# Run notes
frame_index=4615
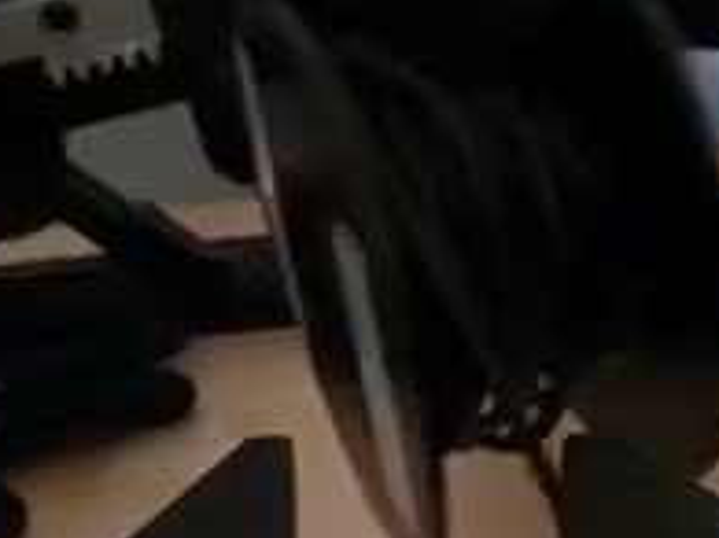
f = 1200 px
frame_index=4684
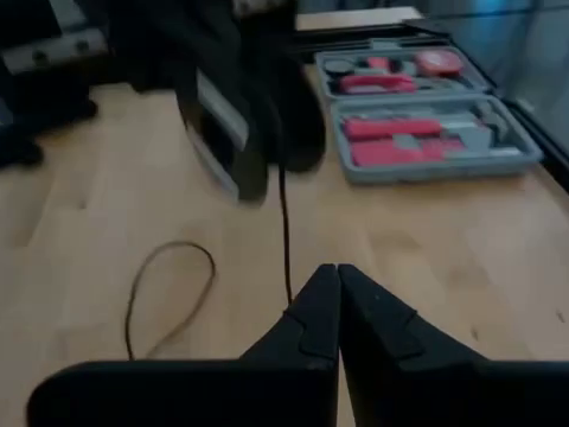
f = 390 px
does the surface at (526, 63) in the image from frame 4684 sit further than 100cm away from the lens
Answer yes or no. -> Yes.
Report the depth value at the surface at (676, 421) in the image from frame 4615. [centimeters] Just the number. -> 12.1
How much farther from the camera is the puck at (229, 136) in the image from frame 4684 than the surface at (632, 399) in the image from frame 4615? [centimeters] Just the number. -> 6.4
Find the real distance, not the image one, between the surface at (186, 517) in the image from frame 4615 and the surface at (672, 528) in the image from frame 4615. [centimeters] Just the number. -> 3.4
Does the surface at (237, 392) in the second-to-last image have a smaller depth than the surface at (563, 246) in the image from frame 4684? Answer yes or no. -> No.
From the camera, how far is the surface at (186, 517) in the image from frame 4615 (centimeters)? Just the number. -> 8.5
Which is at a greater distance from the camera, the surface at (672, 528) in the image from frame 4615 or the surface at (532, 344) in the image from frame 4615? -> surface at (532, 344) in the image from frame 4615
